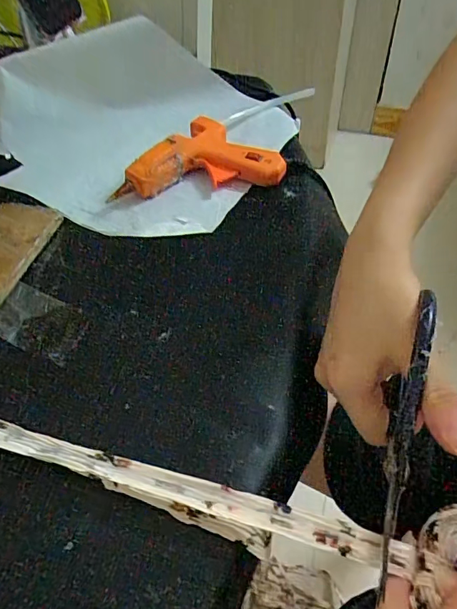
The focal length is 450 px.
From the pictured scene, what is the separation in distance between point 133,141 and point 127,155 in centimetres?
2.0

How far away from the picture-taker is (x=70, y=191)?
426 millimetres

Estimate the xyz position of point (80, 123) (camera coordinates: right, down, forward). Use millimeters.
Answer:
(-157, -191, 474)

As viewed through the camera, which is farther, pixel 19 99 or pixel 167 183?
pixel 19 99

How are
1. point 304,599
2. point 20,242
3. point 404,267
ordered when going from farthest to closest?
1. point 304,599
2. point 20,242
3. point 404,267

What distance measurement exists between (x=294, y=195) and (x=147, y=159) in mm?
140

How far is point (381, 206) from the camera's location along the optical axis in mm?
289

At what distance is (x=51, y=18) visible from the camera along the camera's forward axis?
497 mm

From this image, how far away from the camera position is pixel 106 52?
47.8 cm

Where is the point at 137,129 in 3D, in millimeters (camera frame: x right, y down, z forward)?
(-97, -187, 479)

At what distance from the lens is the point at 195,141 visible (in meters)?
0.436

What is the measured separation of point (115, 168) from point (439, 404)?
0.371 meters

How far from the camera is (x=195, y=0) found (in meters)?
0.617

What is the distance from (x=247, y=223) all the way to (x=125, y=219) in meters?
0.109

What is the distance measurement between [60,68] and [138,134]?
0.348ft

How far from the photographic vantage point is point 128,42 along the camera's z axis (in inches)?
18.35

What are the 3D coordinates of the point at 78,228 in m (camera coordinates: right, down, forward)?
(-0.132, -0.067, 0.397)

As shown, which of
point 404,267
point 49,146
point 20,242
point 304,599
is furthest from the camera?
point 304,599

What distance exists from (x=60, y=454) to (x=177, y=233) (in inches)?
7.98

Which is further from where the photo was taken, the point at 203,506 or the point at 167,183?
the point at 167,183

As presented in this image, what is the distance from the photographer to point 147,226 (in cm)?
39.2

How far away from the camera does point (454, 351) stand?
139.7 centimetres

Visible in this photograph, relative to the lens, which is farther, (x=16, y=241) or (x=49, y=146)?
(x=49, y=146)
